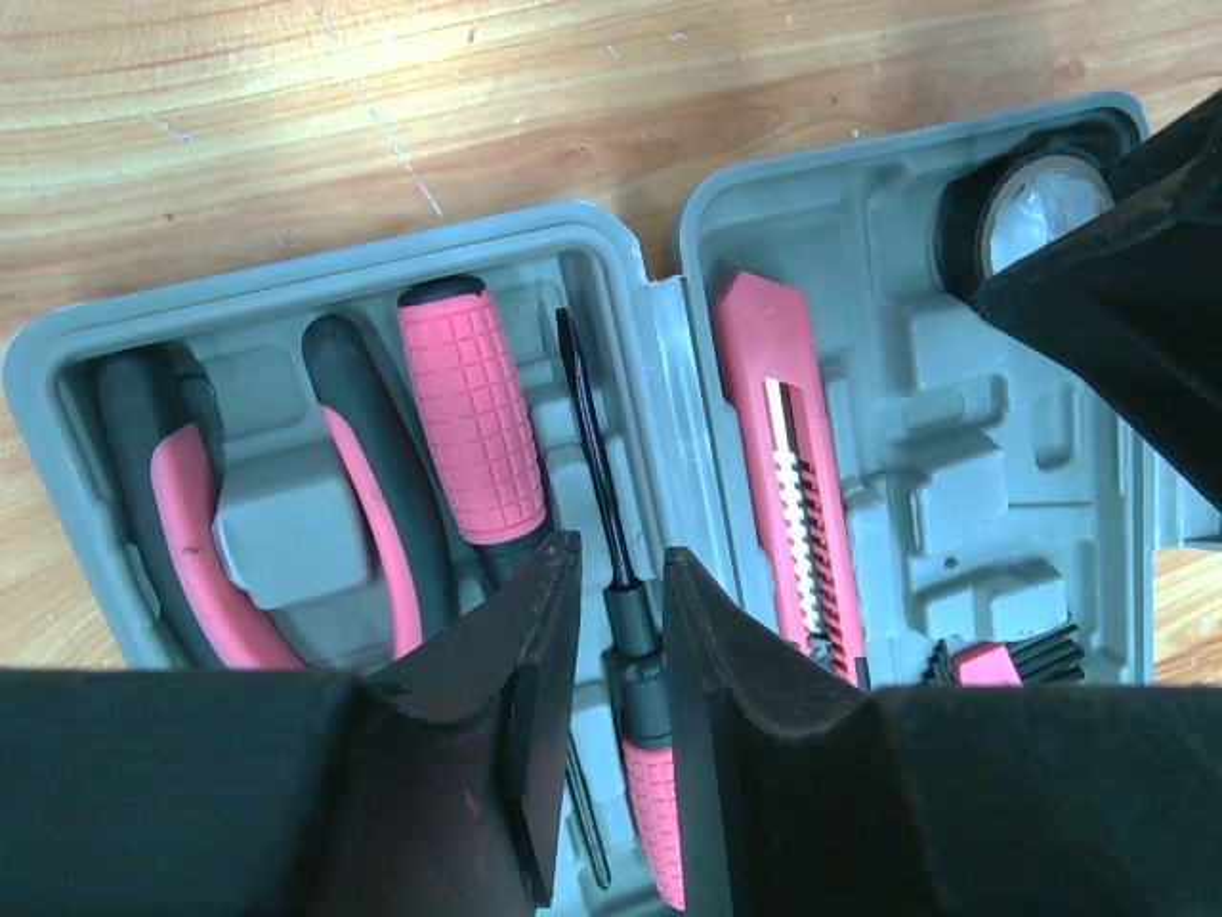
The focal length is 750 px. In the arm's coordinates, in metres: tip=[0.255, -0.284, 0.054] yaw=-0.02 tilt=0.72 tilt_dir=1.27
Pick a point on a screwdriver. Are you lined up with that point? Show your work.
Screwdriver: pixel (629, 616)
Where the gripper would land if lowered straight down: (596, 527)
Offset right in the picture: about 0.008 m
Offset up in the picture: about -0.022 m
Picture right, in the arm's axes = (cos(yaw), sin(yaw)) = (cos(-0.02), sin(-0.02)) = (1.000, -0.020)
Picture up, in the arm's axes = (-sin(yaw), cos(yaw)) = (0.020, 1.000)
Move = offset right * picture right + offset up * picture up = 0.008 * (1.000, -0.020) + (-0.022) * (0.020, 1.000) = (0.008, -0.022) m
Target = tip + move = (0.255, -0.284) + (0.008, -0.022) = (0.263, -0.306) m
Length of the move = sqrt(0.008^2 + (-0.022)^2) = 0.023 m
Lined up (within 0.02 m)? 0.023 >= 0.02, so no
